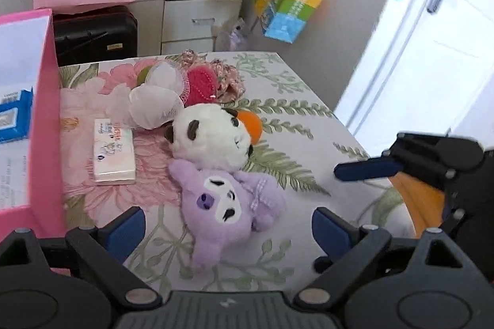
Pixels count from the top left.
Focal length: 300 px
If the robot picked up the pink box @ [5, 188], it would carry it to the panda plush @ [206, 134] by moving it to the right in the frame.
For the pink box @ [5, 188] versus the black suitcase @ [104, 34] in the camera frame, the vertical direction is down.
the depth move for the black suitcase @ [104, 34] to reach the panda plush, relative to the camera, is closer
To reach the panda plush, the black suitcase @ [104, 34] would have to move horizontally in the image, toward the right.
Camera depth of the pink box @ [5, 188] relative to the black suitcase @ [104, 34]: closer.
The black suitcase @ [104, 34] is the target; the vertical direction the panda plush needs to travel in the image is up.
